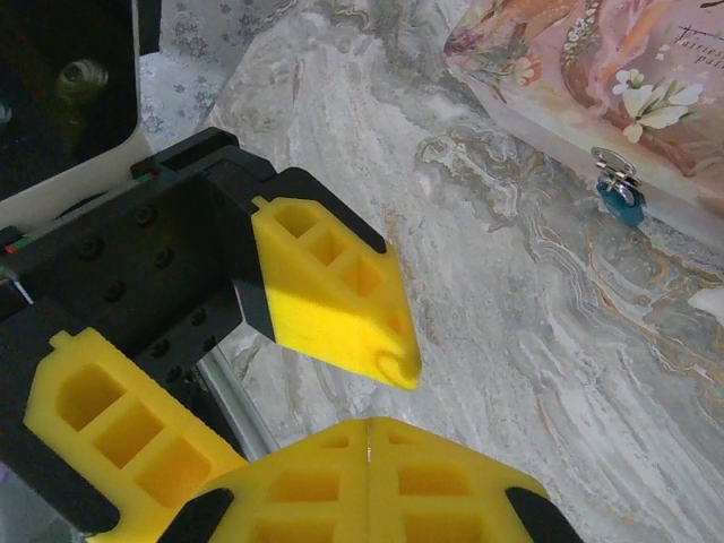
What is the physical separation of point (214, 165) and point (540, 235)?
0.229 m

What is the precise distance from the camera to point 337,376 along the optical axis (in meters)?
0.364

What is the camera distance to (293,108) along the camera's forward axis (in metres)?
0.459

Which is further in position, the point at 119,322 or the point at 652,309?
the point at 652,309

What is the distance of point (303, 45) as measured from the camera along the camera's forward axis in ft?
1.538

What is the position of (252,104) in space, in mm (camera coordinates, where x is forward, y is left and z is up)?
(500, 126, 190)

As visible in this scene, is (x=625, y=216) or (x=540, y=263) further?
(x=540, y=263)

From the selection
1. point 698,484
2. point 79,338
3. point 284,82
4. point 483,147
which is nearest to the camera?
point 79,338

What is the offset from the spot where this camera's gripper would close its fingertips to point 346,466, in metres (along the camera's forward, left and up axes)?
(-0.023, 0.004, 0.004)

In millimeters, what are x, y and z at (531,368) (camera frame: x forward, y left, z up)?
(281, -107, -61)

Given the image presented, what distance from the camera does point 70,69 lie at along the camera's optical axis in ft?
0.284

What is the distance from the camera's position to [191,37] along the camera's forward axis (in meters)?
0.551

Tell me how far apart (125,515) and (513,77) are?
0.805 ft

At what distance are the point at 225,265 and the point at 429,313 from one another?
0.673 feet

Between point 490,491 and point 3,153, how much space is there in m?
0.110

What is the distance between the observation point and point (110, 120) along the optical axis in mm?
106

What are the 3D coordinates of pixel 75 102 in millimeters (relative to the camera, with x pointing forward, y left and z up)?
(93, 61, 36)

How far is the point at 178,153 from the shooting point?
0.138 m

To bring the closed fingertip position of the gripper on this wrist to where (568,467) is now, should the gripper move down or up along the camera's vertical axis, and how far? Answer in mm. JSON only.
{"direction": "down", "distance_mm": 80}

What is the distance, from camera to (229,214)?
12.9 cm

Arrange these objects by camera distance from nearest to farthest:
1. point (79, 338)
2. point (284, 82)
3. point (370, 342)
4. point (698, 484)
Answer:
point (79, 338)
point (370, 342)
point (698, 484)
point (284, 82)

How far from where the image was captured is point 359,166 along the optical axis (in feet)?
1.292

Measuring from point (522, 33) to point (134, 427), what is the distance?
0.828 feet

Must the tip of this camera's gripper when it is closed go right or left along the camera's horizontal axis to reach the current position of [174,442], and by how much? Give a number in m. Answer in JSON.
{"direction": "left", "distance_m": 0.038}

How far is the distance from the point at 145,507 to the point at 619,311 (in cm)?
26.3

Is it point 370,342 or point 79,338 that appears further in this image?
point 370,342

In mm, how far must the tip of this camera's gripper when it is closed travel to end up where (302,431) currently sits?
302
